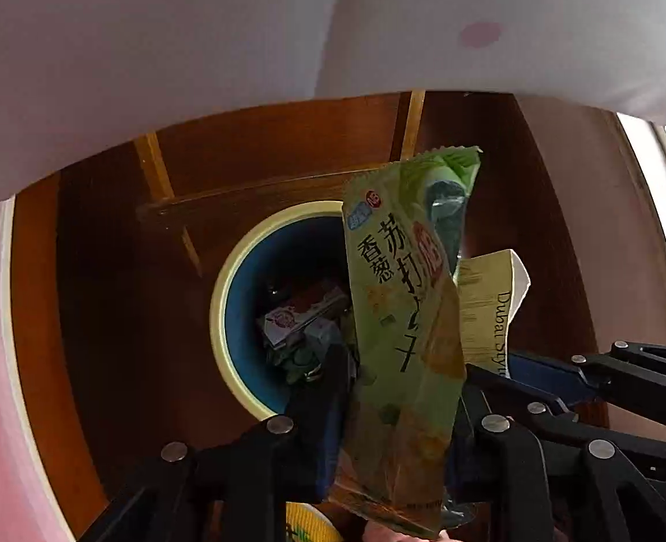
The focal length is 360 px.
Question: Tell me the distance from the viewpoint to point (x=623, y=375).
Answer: About 4.3 inches

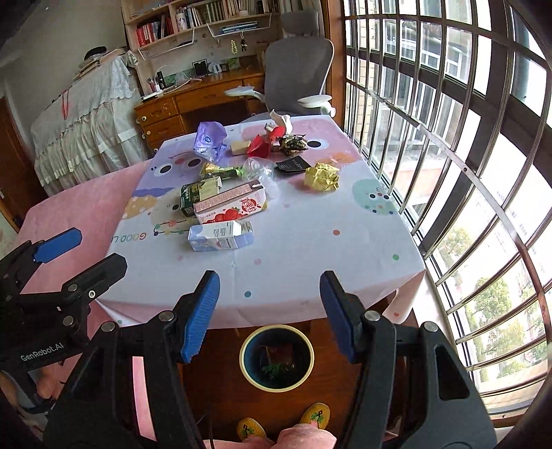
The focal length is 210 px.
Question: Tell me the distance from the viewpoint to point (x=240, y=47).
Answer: About 45.2 inches

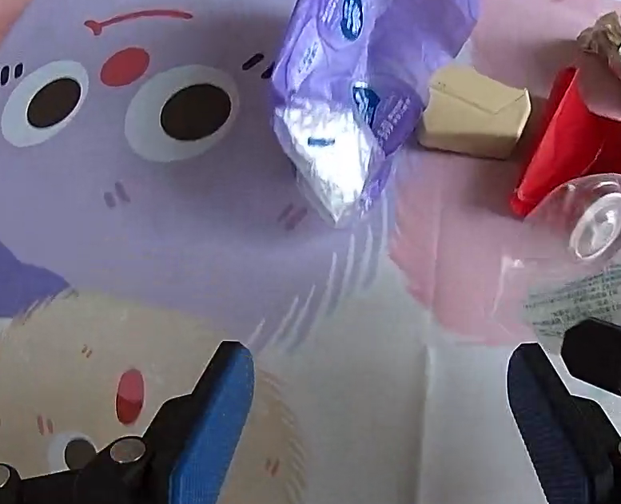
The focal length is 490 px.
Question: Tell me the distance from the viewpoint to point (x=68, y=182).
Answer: About 9.4 inches

